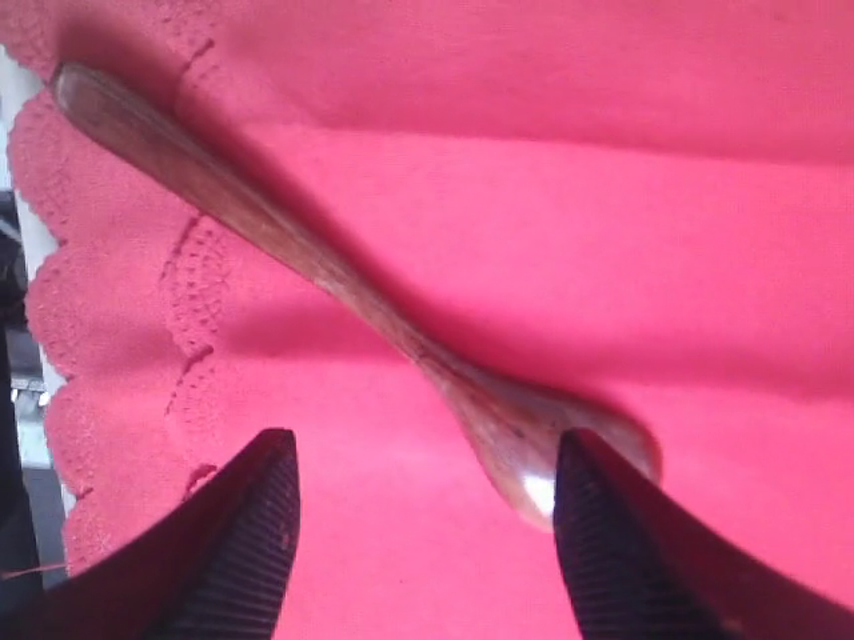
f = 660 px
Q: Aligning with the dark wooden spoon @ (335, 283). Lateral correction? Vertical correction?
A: 2.3 centimeters to the left and 2.0 centimeters up should do it.
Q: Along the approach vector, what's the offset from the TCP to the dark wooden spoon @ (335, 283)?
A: Close to 5.1 centimeters.
